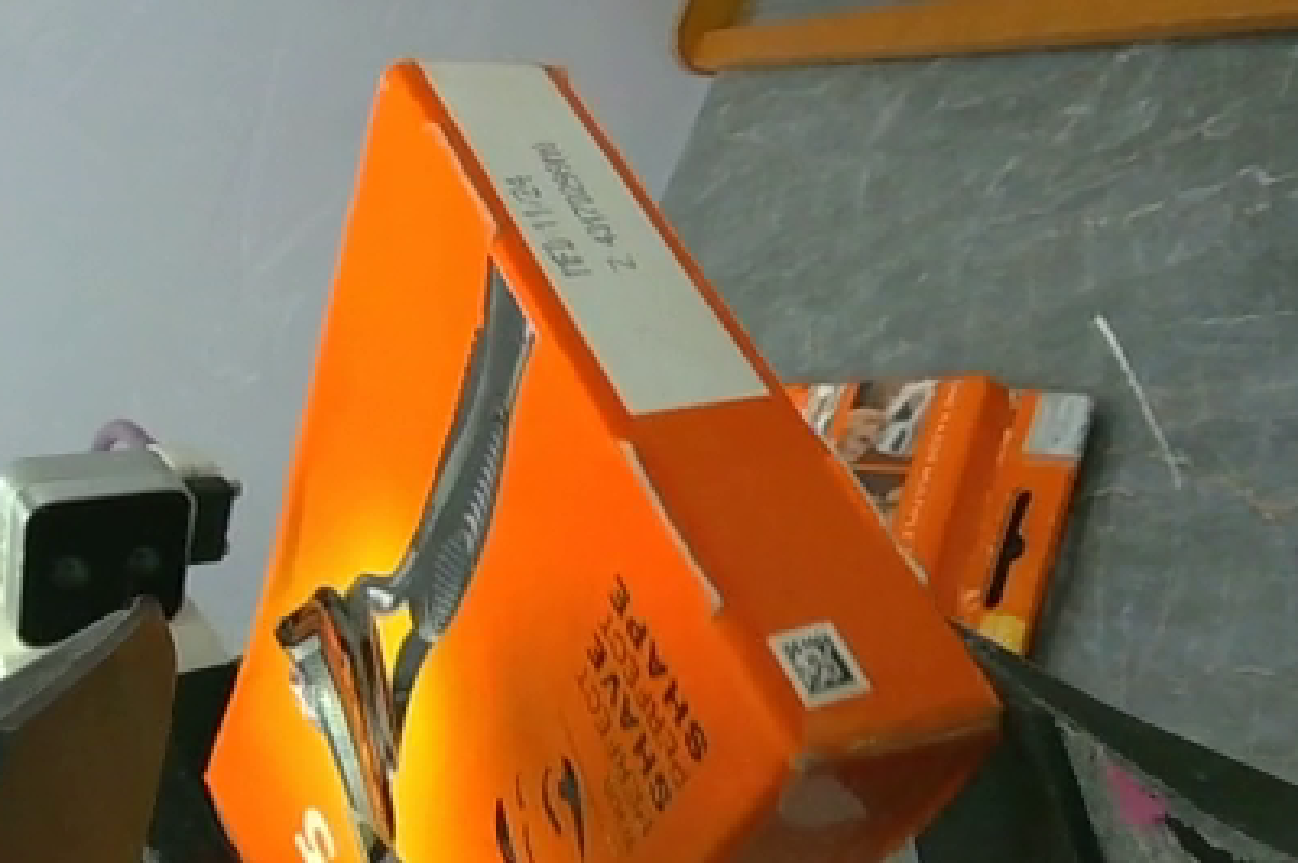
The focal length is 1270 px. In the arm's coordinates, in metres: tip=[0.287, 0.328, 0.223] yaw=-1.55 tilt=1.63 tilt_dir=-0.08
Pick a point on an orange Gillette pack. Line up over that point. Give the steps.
Orange Gillette pack: at (601, 679)
Spot straight below the gripper: (526, 639)
Gap right in the image ≈ 0.014 m
Gap up in the image ≈ -0.014 m
Image right, in the arm's axes = (cos(yaw), sin(yaw)) = (cos(-1.55), sin(-1.55)) = (0.021, -1.000)
Image up, in the arm's axes = (-sin(yaw), cos(yaw)) = (1.000, 0.021)
Move = gap right × image right + gap up × image up = 0.014 × (0.021, -1.000) + (-0.014) × (1.000, 0.021) = (-0.014, -0.014) m
Target = tip + move = (0.287, 0.328) + (-0.014, -0.014) = (0.273, 0.314) m
Distance to move = √((-0.014)² + (-0.014)²) = 0.01980 m
Lined up before the move (within 0.02 m)? 0.01980 < 0.02, so yes
